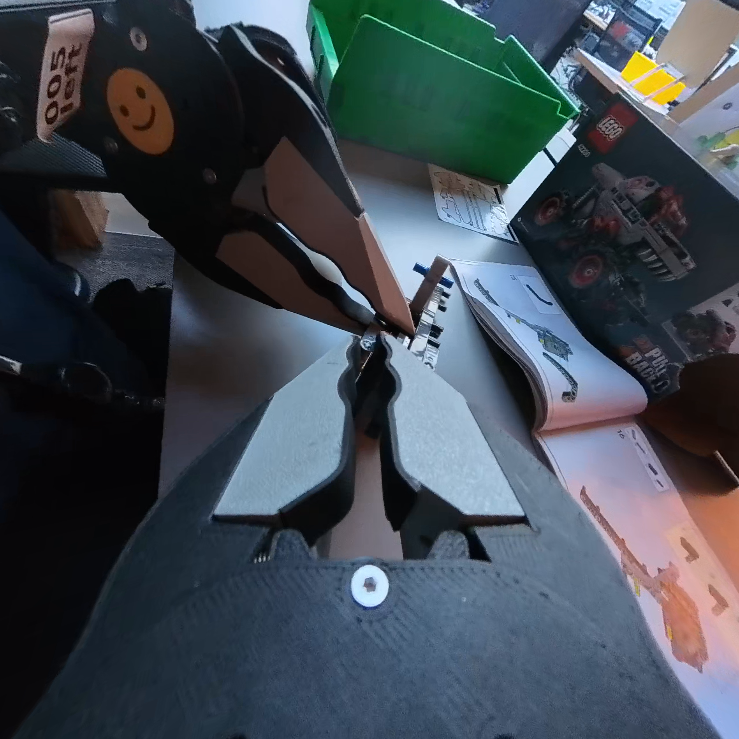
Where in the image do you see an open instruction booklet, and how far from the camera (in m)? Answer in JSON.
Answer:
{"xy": [561, 340], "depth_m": 0.287}

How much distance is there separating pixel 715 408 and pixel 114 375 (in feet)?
1.61

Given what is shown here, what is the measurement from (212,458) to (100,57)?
5.86 inches

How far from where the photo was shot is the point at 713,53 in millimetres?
1364

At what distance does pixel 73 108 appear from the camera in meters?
0.12

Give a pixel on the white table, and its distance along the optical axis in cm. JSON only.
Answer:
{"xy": [221, 340], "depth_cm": 19.4}

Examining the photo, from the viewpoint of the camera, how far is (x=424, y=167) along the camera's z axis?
398mm

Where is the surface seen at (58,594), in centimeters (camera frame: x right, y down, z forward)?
(-16.1, 11.6, 16.2)

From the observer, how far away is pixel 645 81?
1.61 m

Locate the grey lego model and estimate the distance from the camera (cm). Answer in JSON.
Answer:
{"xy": [427, 332], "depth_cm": 17.5}

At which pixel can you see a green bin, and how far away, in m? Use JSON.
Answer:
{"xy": [431, 98], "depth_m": 0.334}

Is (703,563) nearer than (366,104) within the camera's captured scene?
Yes

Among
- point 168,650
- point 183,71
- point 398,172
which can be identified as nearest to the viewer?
point 168,650

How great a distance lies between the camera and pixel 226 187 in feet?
0.44

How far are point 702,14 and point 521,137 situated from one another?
1.99 m

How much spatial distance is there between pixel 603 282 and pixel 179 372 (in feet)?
1.23

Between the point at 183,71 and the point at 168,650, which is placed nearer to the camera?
the point at 168,650

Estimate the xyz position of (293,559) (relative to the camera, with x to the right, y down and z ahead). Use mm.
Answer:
(-14, 34, 56)

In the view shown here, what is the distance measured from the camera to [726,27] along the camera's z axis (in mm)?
1293

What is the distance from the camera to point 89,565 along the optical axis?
17.1 cm

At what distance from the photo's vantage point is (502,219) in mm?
400

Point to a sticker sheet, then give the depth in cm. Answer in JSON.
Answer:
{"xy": [468, 203], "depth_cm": 38.9}

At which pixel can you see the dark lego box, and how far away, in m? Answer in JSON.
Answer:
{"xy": [625, 239], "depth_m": 0.291}
